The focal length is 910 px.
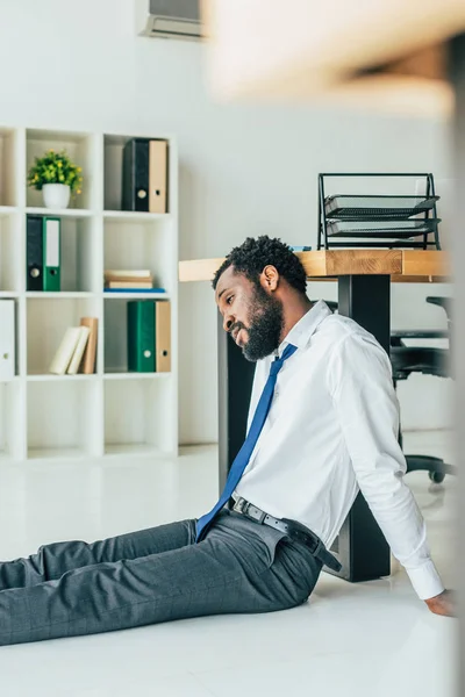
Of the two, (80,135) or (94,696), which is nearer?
(94,696)

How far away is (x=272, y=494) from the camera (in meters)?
2.05

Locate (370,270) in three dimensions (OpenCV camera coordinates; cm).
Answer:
(34, -19, 225)

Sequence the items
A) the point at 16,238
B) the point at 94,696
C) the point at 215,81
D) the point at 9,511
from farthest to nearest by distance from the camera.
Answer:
1. the point at 16,238
2. the point at 9,511
3. the point at 94,696
4. the point at 215,81

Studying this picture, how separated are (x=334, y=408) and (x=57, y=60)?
11.4ft

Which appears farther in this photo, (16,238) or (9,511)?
(16,238)

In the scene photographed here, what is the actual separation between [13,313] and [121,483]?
1129 millimetres

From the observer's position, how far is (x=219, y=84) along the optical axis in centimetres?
30

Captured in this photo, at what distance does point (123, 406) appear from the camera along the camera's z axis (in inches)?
199

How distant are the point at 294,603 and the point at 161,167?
3.09m

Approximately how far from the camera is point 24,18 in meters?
4.81

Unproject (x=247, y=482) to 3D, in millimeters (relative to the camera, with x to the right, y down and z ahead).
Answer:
(33, 306, 2078)

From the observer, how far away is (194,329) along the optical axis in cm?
518

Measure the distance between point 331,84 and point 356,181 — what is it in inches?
211

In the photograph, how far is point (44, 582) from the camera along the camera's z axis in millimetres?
1823

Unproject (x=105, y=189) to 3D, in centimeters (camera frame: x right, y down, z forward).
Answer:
(-69, -86, 496)

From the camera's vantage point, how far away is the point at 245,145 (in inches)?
207

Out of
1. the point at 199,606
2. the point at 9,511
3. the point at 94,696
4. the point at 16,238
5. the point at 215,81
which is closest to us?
the point at 215,81

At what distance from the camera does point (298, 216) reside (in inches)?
211

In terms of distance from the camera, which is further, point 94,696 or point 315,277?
point 315,277

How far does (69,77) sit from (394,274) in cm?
311

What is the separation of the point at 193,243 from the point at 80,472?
1.57 meters

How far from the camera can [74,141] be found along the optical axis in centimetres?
488
